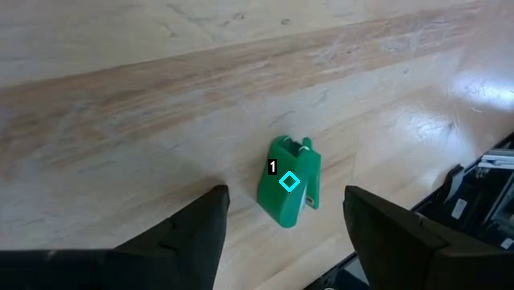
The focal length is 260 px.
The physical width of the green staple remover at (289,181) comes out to 2.6 cm.
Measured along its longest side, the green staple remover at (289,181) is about 3.9 cm.
